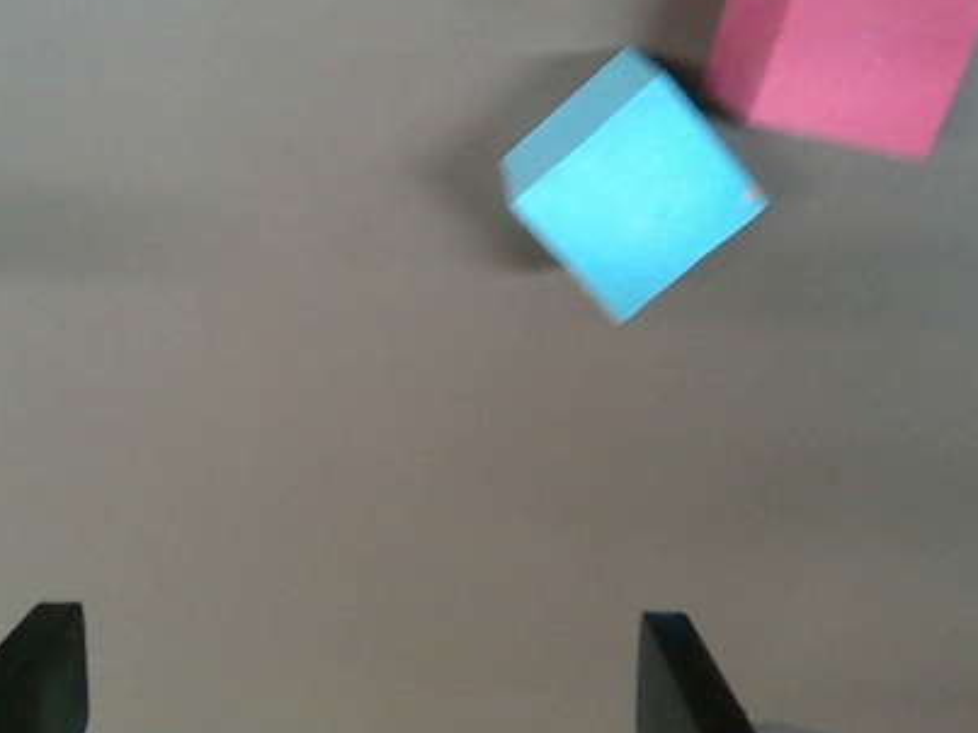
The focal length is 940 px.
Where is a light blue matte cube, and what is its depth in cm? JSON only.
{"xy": [627, 188], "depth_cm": 30.4}
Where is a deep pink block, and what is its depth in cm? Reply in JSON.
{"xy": [848, 30], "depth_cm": 28.1}
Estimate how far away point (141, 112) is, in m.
0.36
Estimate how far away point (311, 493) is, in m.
0.42
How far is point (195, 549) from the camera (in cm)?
43.9
